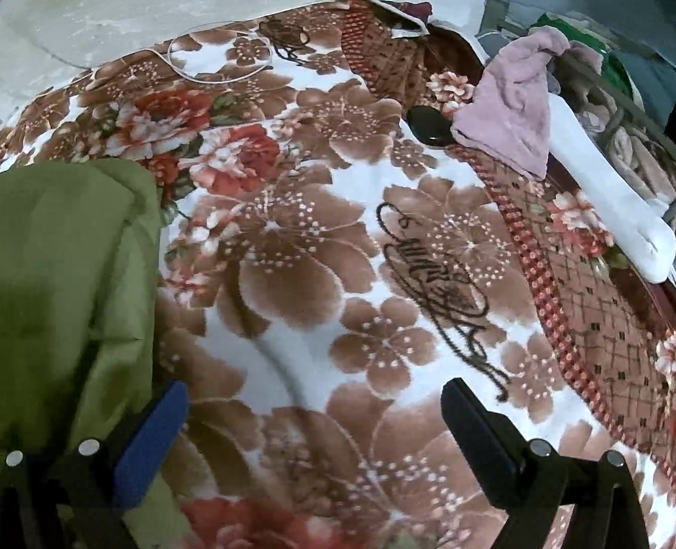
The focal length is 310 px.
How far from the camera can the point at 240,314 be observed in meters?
0.25

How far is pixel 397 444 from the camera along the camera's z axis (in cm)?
20.4

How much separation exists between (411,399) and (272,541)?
0.15 meters

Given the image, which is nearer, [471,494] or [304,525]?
[304,525]

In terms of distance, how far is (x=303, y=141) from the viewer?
0.38 metres

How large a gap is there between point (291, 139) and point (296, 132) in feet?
0.06

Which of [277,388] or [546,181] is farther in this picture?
[546,181]

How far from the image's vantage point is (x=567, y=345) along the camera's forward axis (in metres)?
0.27

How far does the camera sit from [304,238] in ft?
0.98

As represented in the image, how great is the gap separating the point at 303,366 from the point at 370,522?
0.13 metres

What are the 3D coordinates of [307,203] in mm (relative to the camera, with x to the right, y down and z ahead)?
(-32, -76, 325)

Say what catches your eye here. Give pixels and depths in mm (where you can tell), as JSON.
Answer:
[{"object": "blanket", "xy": [317, 252], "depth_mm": 295}, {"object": "pink garment", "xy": [515, 114], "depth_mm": 438}, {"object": "white sock", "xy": [612, 206]}, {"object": "cloth", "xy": [42, 282]}]

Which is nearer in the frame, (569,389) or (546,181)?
(569,389)

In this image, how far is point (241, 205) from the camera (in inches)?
12.41

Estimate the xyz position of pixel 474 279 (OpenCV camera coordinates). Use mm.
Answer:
(141, 4, 301)

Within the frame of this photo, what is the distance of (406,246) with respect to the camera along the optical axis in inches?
12.36

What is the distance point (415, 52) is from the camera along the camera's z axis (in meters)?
0.50

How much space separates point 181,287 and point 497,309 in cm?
30.2
